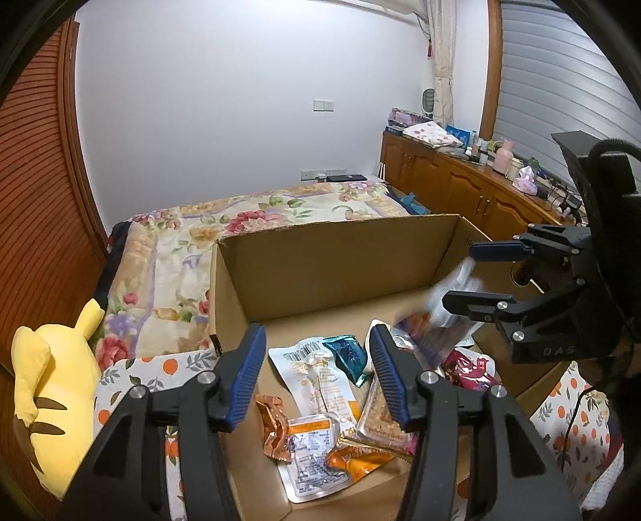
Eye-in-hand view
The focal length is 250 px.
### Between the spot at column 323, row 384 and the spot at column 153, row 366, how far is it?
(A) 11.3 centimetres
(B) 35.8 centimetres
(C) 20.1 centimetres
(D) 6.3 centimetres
C

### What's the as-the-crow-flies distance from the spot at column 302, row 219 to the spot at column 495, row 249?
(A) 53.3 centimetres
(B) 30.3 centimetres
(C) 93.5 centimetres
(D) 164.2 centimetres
C

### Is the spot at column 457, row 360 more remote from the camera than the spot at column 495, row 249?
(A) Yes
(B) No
A

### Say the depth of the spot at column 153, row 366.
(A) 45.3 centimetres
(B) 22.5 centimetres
B

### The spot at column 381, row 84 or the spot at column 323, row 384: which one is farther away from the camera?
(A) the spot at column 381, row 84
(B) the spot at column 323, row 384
A

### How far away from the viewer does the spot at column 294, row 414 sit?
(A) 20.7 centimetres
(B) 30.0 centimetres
A

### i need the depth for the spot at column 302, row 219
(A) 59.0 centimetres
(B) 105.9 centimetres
B

